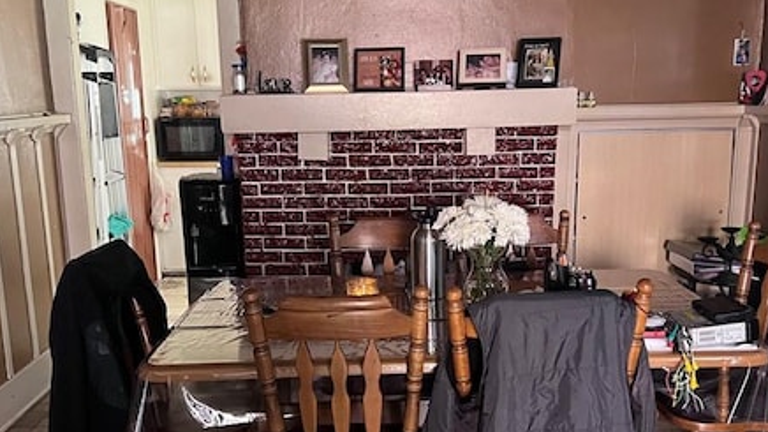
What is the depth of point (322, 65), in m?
3.703
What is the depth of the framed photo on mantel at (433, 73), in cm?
375.4
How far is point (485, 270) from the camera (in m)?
2.412
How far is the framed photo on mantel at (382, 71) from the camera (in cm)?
372.3
